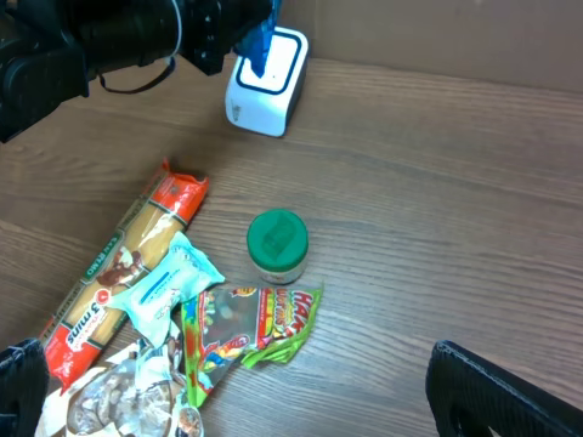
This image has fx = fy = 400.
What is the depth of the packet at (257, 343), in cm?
44.0
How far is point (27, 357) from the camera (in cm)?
8.7
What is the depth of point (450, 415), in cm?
8.5
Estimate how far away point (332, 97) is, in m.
0.577
